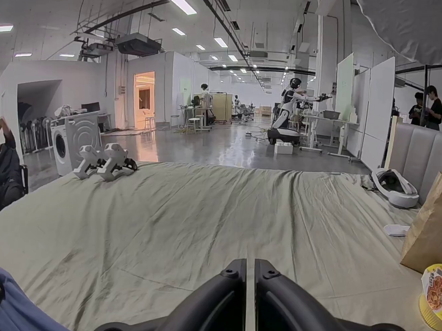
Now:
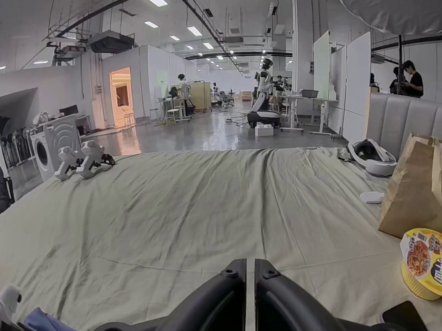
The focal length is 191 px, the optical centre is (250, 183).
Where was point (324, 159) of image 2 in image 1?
[348, 187]
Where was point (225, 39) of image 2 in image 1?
[249, 53]
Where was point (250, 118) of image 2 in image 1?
[270, 134]
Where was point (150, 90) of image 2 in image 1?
[173, 96]
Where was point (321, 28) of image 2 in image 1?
[345, 49]
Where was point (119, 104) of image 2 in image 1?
[141, 107]
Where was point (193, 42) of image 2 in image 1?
[218, 53]
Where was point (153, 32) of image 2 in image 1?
[180, 39]
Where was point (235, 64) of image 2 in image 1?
[257, 78]
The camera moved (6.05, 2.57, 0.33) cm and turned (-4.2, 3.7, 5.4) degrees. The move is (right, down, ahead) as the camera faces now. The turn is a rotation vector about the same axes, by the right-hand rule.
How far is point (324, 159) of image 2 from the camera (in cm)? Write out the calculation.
Match in image 1: (348, 187)
Lens distortion: too large to triangulate
Depth ≈ 86.2 cm
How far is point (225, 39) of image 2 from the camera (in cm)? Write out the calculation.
Match in image 1: (249, 53)
Lens distortion: too large to triangulate
Depth ≈ 591.7 cm
